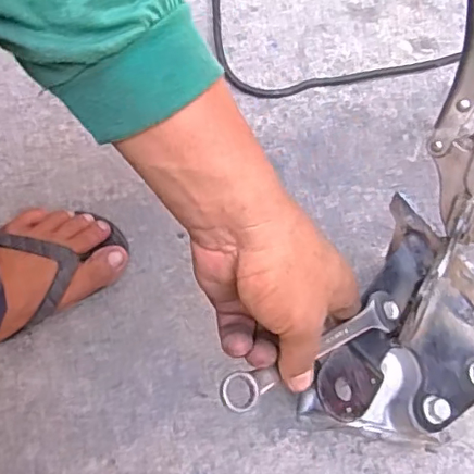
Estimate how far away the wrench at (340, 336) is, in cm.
39.2
